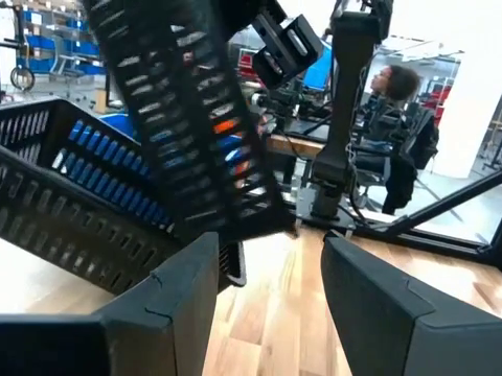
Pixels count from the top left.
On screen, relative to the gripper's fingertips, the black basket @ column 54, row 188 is higher.
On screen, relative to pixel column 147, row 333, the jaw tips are higher.
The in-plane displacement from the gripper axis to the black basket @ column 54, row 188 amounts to 15.7 centimetres left and 3.2 centimetres down.
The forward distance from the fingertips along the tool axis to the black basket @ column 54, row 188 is 14.9 centimetres.
